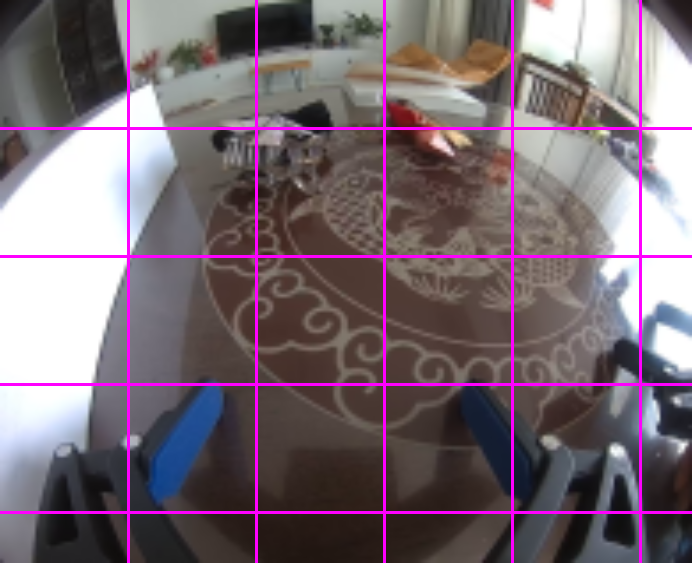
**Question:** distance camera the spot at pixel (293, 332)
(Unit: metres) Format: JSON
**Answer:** {"answer_m": 0.132}

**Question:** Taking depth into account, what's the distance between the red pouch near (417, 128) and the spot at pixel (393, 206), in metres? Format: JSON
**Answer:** {"answer_m": 0.117}

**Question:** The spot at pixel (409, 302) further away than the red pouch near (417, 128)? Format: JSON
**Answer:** {"answer": false}

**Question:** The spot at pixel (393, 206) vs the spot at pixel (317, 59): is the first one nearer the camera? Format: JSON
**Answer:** {"answer": true}

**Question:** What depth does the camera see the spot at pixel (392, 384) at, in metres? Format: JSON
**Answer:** {"answer_m": 0.117}

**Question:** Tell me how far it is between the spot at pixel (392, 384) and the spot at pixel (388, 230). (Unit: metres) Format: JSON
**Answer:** {"answer_m": 0.099}

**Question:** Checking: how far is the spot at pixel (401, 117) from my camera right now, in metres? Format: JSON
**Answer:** {"answer_m": 0.265}

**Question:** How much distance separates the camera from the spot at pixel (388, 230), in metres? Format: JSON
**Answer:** {"answer_m": 0.178}

